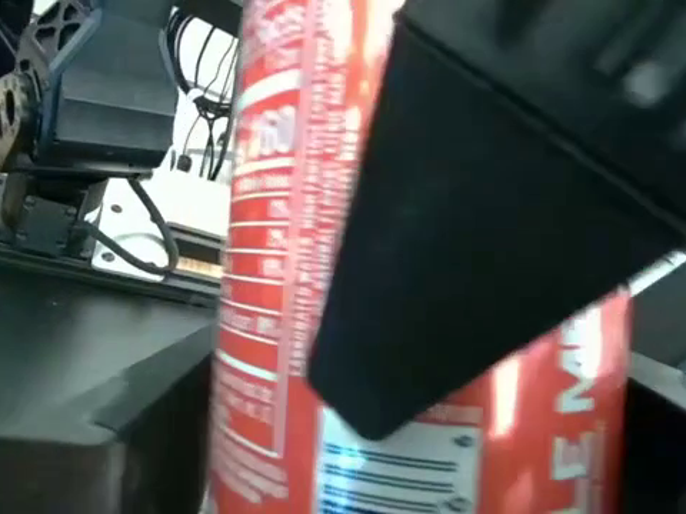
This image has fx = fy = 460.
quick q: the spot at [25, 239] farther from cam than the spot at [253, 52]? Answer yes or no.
yes
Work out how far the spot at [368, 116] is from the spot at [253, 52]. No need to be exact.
2 cm
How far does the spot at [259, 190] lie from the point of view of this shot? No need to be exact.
7 cm
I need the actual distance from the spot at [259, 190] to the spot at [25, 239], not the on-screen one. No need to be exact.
30 cm
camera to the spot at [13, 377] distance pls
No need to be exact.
26 cm
